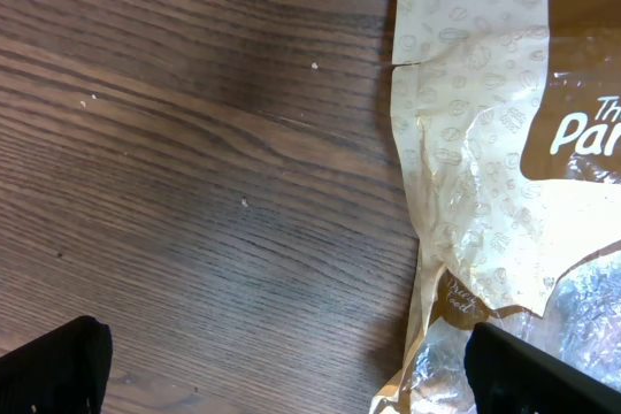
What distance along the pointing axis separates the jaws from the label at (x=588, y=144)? About 4.1 cm.
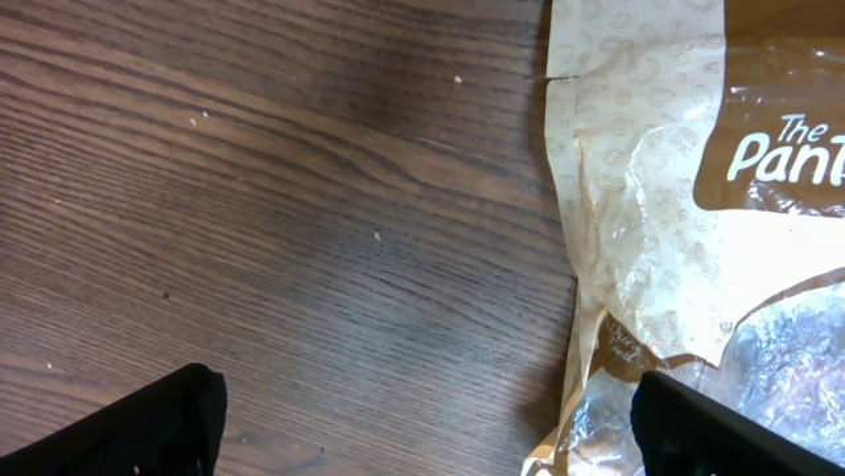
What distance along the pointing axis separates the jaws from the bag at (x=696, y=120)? About 4.4 cm.
